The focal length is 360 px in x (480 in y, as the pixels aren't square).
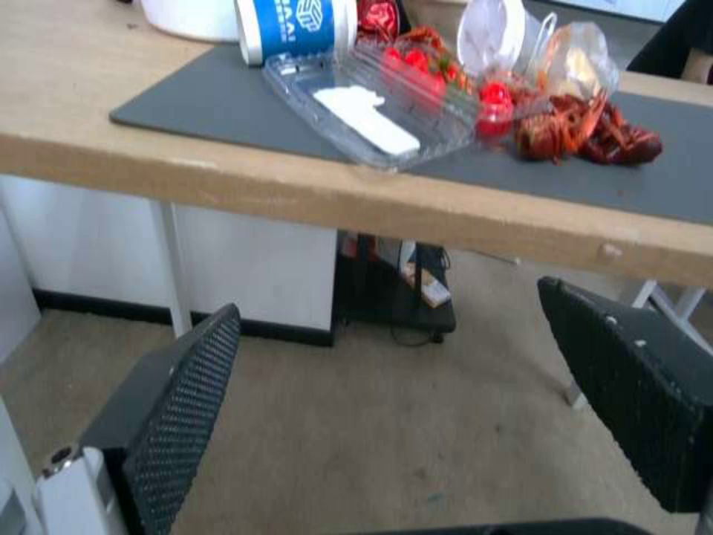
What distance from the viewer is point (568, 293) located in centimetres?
10.0

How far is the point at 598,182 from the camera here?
10.93 inches

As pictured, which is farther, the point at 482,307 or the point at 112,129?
the point at 482,307

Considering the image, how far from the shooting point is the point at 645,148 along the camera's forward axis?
0.303 m

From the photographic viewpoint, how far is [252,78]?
34.6 centimetres

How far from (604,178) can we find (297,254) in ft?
2.662

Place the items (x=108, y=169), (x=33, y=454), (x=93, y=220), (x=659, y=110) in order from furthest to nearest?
(x=93, y=220) → (x=33, y=454) → (x=659, y=110) → (x=108, y=169)

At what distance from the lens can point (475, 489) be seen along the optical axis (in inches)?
35.46

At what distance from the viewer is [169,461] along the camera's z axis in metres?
0.082

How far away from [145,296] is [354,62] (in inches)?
38.82

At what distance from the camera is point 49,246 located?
1003mm

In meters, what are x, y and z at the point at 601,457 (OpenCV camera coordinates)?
(0.680, 0.386, 1.013)

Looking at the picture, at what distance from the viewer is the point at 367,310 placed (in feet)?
3.843

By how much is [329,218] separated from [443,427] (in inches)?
35.19

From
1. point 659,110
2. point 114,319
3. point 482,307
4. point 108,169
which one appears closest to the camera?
point 108,169

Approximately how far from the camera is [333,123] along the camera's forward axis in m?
0.274

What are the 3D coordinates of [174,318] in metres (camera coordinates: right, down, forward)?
(-0.518, 0.092, 0.997)

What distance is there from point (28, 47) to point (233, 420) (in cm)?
75.2

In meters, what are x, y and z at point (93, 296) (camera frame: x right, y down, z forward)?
(-0.812, 0.048, 1.079)

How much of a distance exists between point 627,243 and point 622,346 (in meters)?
0.180

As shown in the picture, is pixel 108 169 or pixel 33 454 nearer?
pixel 108 169

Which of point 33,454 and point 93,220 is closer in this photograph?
point 33,454
